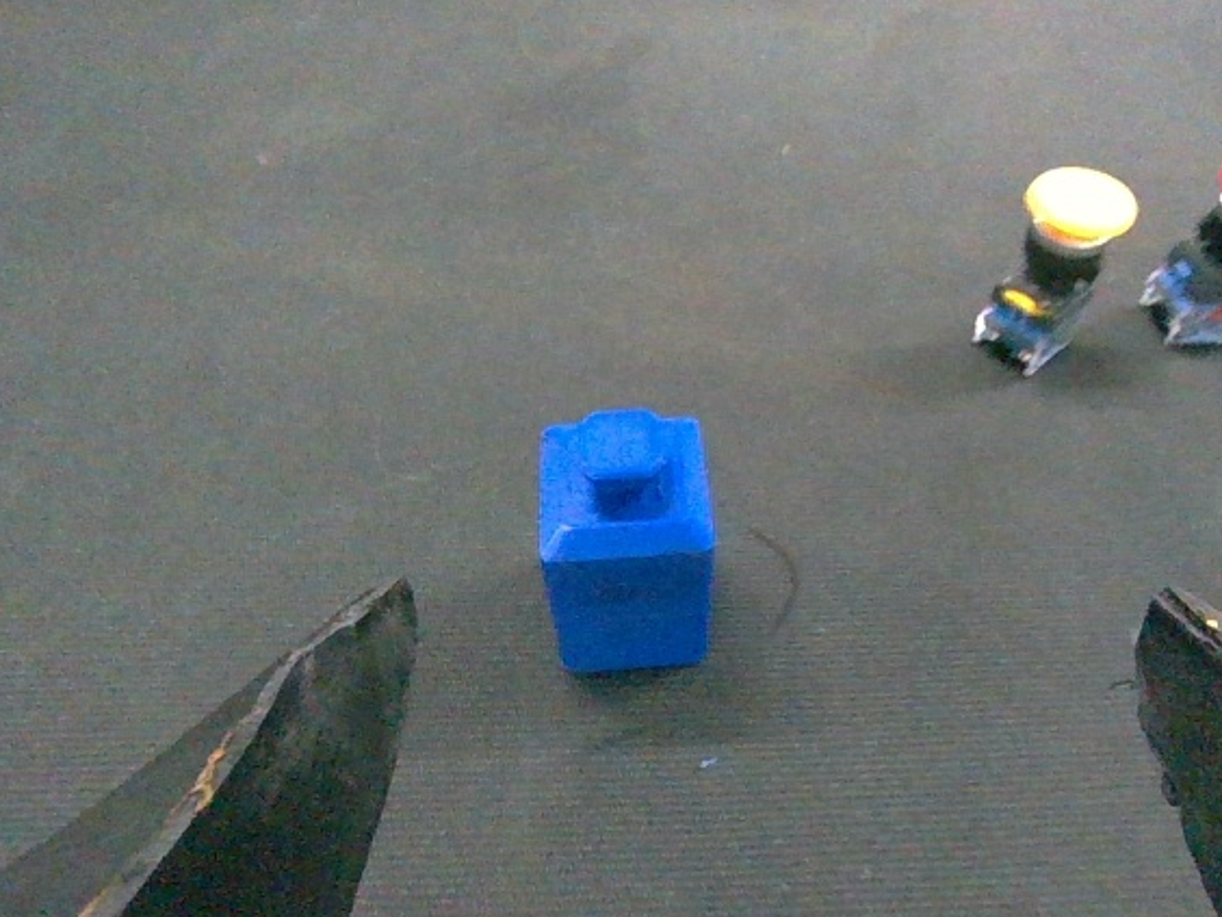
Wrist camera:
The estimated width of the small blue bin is 44 millimetres.
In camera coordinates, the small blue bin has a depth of 224 millimetres.
